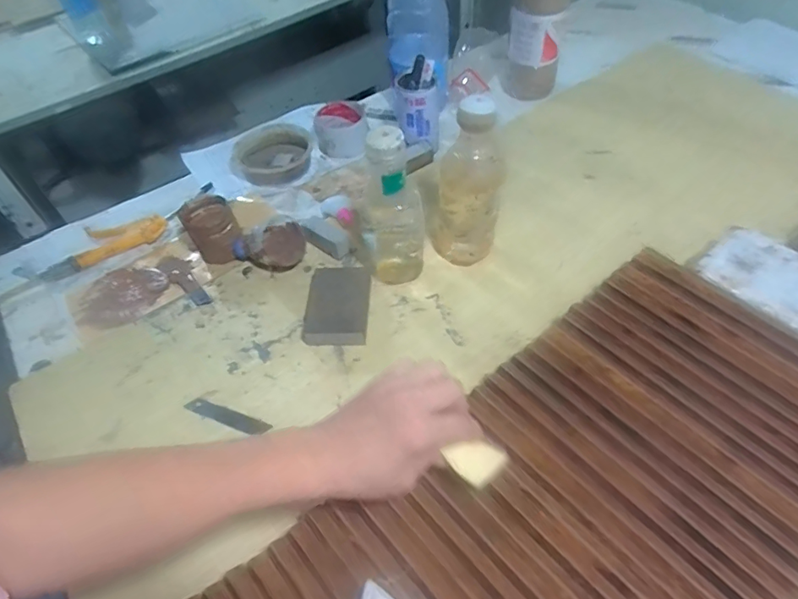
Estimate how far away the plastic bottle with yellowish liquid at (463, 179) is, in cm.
59.2
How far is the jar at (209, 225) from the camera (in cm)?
68.8
